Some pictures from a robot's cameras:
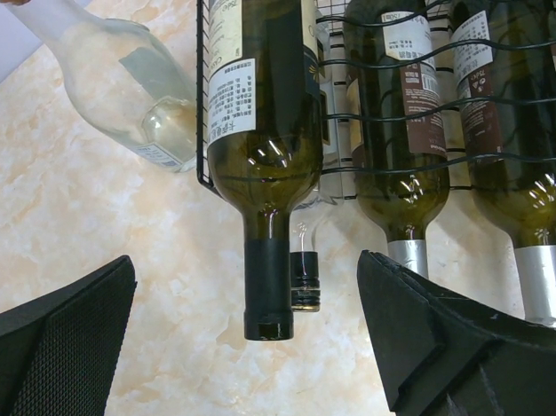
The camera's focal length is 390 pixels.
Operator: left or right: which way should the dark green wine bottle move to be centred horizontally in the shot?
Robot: left
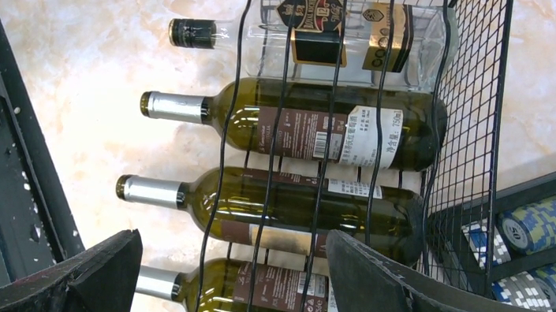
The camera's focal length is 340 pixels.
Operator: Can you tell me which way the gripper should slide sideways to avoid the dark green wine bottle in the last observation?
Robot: right
